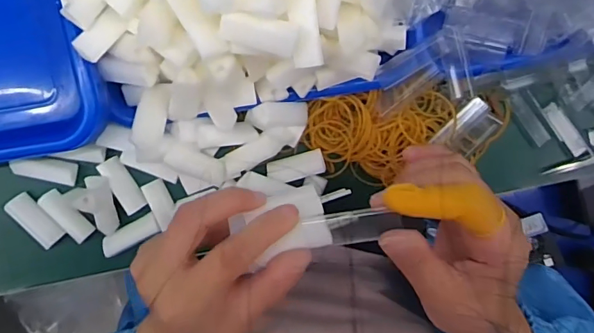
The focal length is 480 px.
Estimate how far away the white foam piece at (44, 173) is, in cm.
36.5
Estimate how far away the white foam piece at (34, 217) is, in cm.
36.8
